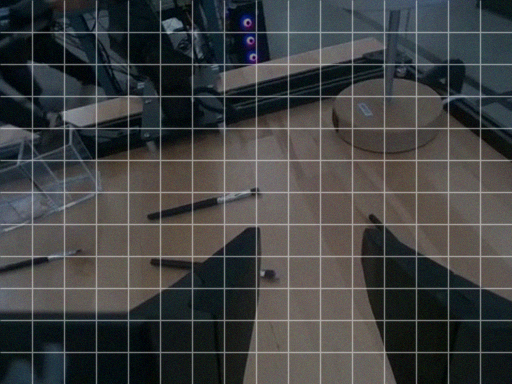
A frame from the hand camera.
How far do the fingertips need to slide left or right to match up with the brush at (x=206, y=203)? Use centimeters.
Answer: left: 9.8
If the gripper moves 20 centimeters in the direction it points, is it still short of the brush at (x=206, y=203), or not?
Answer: Yes
